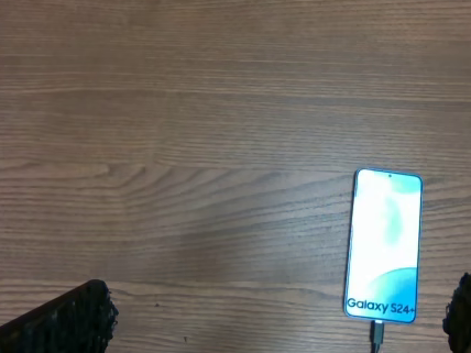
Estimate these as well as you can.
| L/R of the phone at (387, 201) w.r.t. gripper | Right |
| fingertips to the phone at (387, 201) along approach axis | 27.0 centimeters |
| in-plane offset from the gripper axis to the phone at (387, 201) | Right 11.1 centimeters; down 12.7 centimeters |
